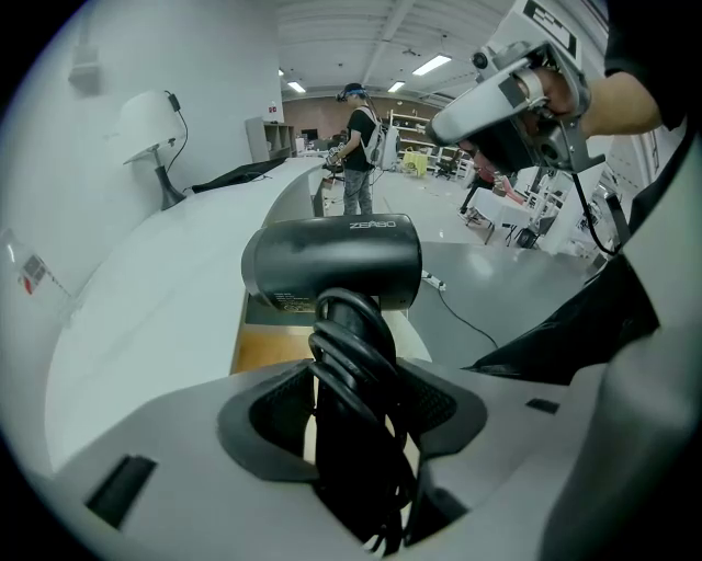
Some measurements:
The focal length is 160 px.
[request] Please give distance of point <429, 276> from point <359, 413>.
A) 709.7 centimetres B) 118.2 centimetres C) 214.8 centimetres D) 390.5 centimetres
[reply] B
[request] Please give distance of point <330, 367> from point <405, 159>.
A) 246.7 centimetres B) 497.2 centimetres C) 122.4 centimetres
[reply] B
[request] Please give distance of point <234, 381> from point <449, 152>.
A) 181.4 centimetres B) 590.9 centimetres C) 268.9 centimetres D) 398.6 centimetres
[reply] B
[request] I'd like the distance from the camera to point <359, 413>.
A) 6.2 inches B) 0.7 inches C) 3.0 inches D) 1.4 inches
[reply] C
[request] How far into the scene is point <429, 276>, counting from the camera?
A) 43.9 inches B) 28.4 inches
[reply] A
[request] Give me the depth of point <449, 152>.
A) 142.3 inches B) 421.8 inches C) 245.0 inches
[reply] A
